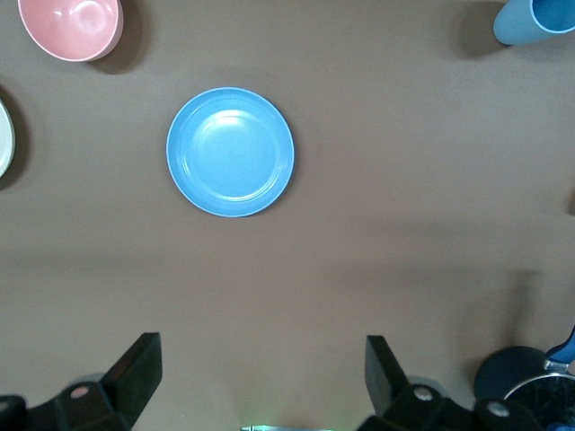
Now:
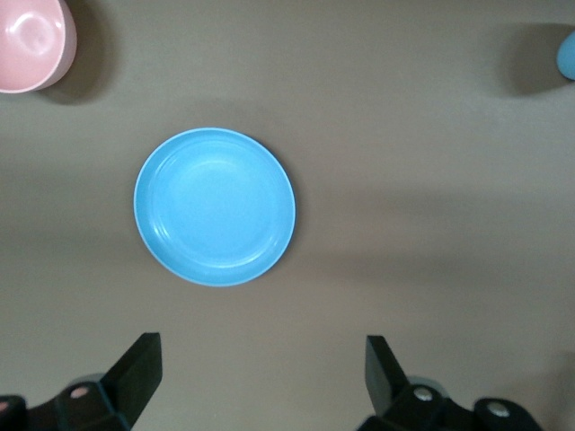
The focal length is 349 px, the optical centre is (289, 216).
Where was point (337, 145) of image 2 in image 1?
[326, 101]
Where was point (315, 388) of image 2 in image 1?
[314, 308]
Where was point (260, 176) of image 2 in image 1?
[265, 127]
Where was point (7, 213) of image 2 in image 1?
[62, 163]
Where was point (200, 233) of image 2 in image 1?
[218, 175]
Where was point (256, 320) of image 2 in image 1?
[264, 249]
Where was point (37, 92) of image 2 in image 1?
[89, 64]
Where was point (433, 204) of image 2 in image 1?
[404, 147]
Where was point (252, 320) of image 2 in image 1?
[261, 249]
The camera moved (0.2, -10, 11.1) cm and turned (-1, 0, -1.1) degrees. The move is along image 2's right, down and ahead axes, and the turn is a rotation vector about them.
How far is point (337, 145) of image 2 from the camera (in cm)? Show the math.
Match in image 1: (326, 101)
Lens distortion: small
Corrected for the turn = (326, 101) rotated by (1, 0, 1.1) degrees = (328, 95)
Parallax in y = 95 - 145 = -50 px
Pixels from centre = 95 - 216 = -121 px
Depth = (focal length · move down - pixels from centre · move ahead) / parallax = (349 · (-10) - (-121) · 11.1) / (-50) = (-3490 - (-1343.1)) / (-50) = -2146.9 / (-50) = 42.9 cm
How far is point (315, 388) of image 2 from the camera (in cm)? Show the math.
Match in image 1: (314, 308)
Lens distortion: small
Corrected for the turn = (314, 308) rotated by (1, 0, 1.1) degrees = (312, 302)
Parallax in y = 302 - 388 = -86 px
Pixels from centre = 302 - 216 = 86 px
Depth = (focal length · move down - pixels from centre · move ahead) / parallax = (349 · (-10) - 86 · 11.1) / (-86) = (-3490 - 954.6) / (-86) = -4444.6 / (-86) = 51.7 cm
